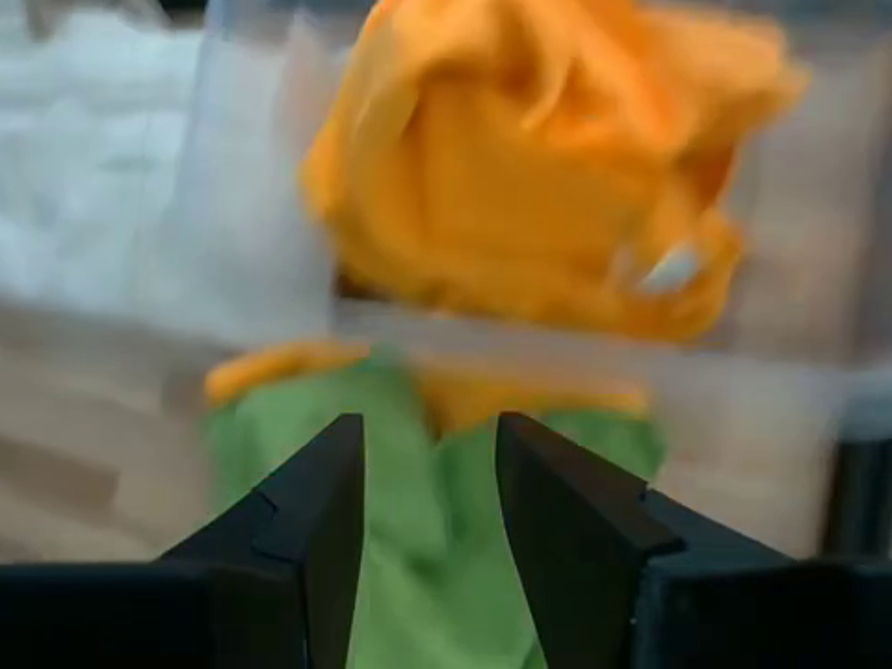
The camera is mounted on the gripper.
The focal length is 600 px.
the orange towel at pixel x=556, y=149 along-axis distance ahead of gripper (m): 0.116
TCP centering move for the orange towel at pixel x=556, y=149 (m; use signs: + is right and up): (0.048, 0.044)
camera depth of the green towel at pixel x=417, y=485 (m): 0.277
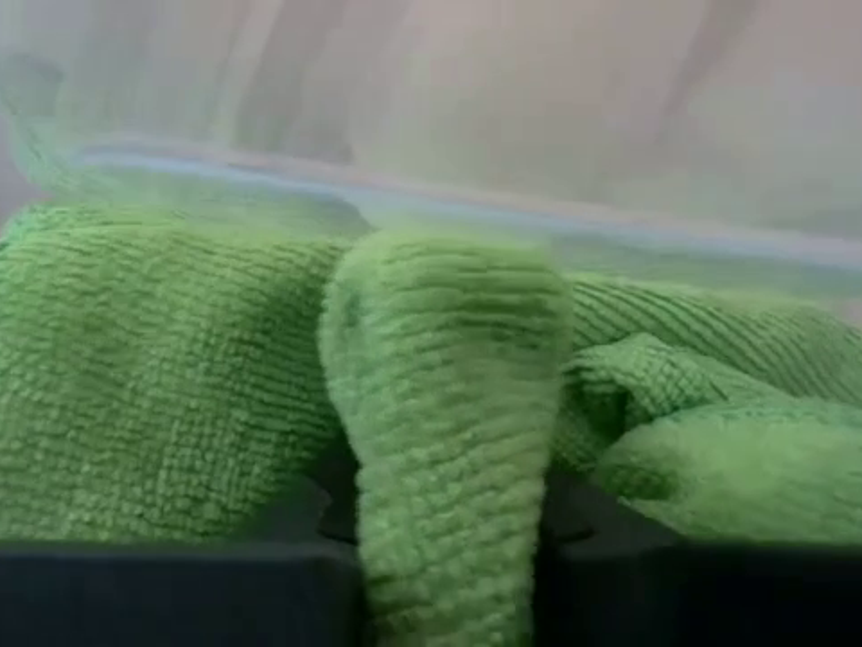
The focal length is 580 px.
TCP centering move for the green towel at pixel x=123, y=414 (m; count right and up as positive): (-0.048, 0.014)
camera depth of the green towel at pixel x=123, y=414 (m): 0.087
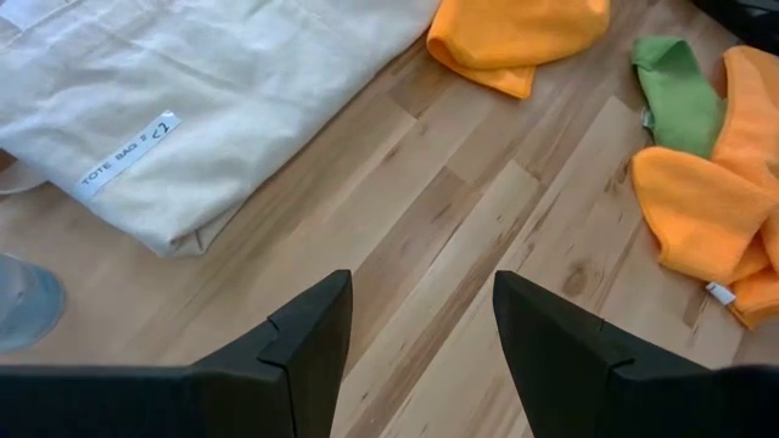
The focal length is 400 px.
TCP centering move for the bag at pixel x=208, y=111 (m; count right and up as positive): (-0.145, 0.034)
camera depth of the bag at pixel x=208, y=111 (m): 0.286
